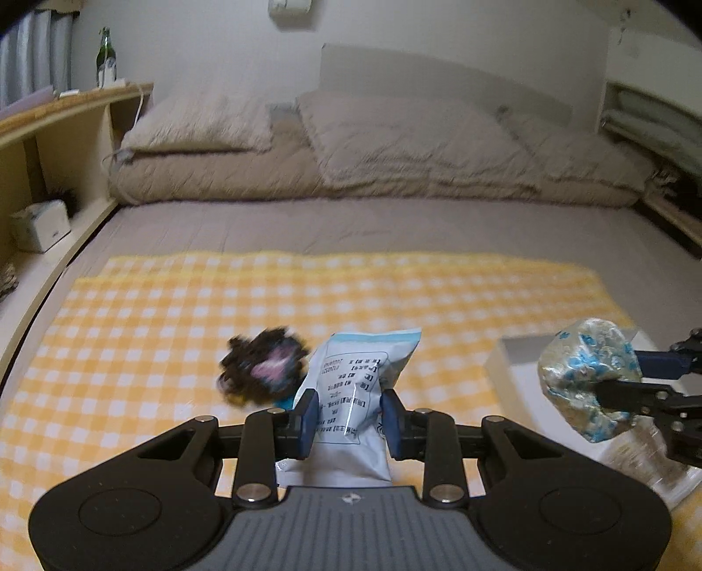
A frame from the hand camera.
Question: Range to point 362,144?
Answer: 719 mm.

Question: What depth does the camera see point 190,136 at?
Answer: 601 mm.

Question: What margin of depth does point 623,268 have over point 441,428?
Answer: 541 mm.

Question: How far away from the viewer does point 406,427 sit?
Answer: 103 mm.

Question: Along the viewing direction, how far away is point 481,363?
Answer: 385 mm.

